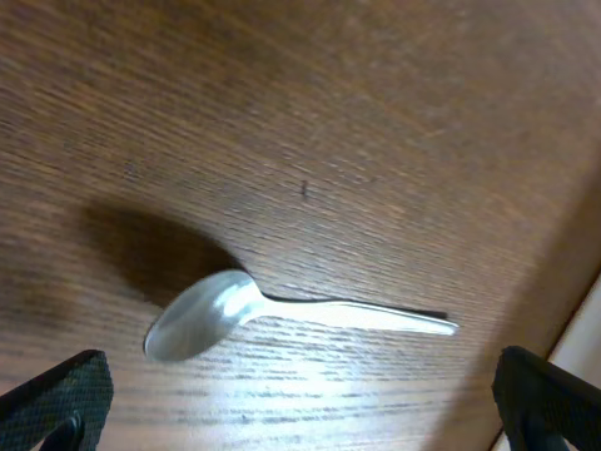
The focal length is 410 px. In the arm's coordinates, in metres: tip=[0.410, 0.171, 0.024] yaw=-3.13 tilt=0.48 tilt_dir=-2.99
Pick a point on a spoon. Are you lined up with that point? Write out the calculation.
Spoon: at (222, 302)
Going straight down, the gripper lands at: (255, 305)
Gap right in the image ≈ -0.011 m
Gap up in the image ≈ 0.008 m
Image right, in the arm's axes = (cos(yaw), sin(yaw)) = (cos(-3.13), sin(-3.13)) = (-1.000, -0.012)
Image up, in the arm's axes = (-sin(yaw), cos(yaw)) = (0.012, -1.000)
Move = gap right · image right + gap up · image up = -0.011 · (-1.000, -0.012) + 0.008 · (0.012, -1.000) = (0.011, -0.008) m
Goal = tip + move = (0.410, 0.171) + (0.011, -0.008) = (0.421, 0.163) m
Distance to move = √(0.011² + (-0.008)²) = 0.014 m
Lined up (within 0.02 m)? 0.014 < 0.02, so yes
